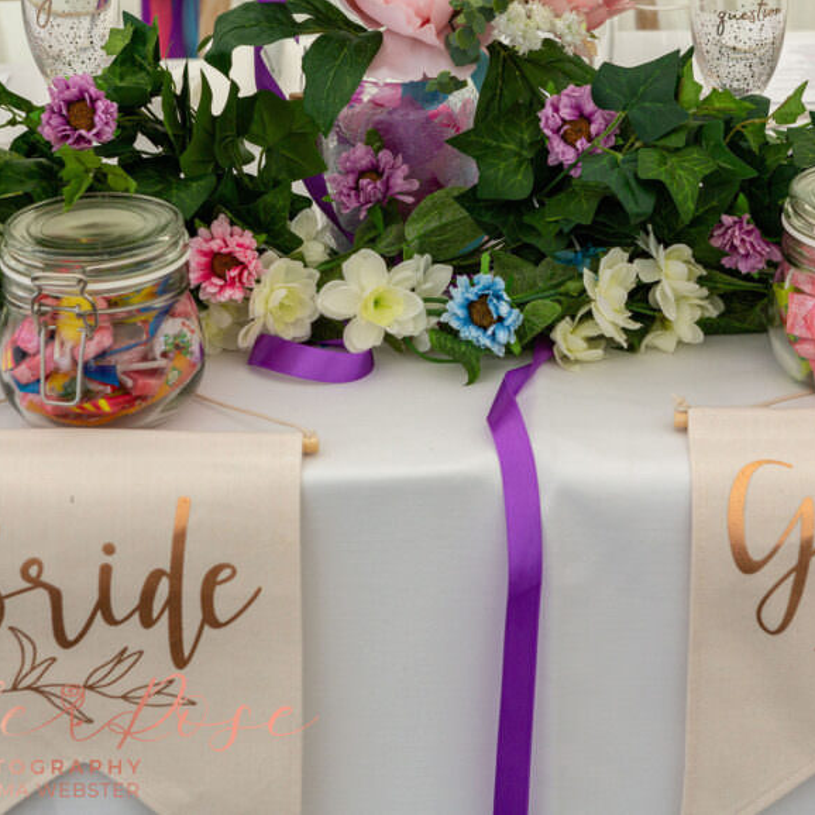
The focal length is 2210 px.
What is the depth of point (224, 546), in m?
1.218
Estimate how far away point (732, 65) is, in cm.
151.5
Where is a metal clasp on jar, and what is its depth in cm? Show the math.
Pixel: (51, 330)
Edge pixels: (61, 274), (61, 405)
Size in pixels = 405 - 274 = 131 px
Real size ~ 7.1 cm
Depth = focal length * real size / size in pixels = 2210 * 7.1 / 131 = 119.8 cm
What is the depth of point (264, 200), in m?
1.315
